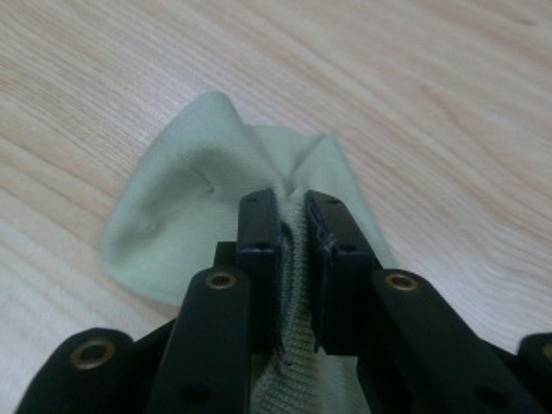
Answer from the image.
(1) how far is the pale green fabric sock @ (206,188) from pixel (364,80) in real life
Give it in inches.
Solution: I'd say 3.4 in.
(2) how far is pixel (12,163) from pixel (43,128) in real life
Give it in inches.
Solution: I'd say 0.6 in.
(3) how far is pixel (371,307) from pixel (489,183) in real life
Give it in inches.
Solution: I'd say 3.7 in.
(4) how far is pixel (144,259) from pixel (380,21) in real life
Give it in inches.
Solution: I'd say 5.3 in.
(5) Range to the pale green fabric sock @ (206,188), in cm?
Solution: Roughly 9.6 cm from the viewpoint.
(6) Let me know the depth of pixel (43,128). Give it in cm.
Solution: It's roughly 12.5 cm from the lens.
